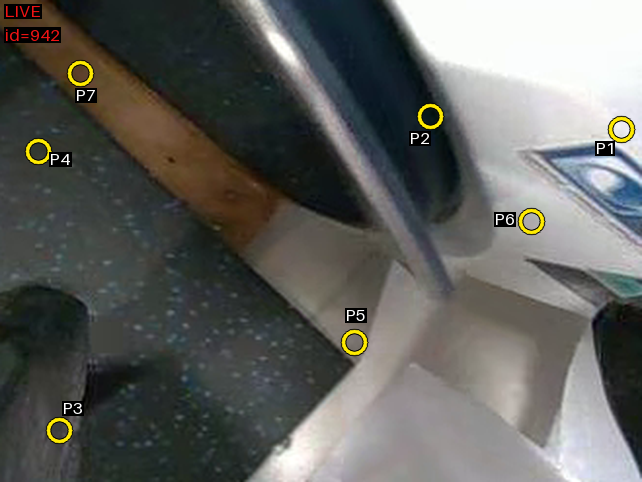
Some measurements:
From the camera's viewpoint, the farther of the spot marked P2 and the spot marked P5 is the spot marked P5.
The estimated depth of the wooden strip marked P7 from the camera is 61 cm.
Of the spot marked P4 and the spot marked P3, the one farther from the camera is the spot marked P4.
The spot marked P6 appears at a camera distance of 22 cm.
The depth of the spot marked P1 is 15 cm.
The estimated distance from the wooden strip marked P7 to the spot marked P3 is 57 cm.
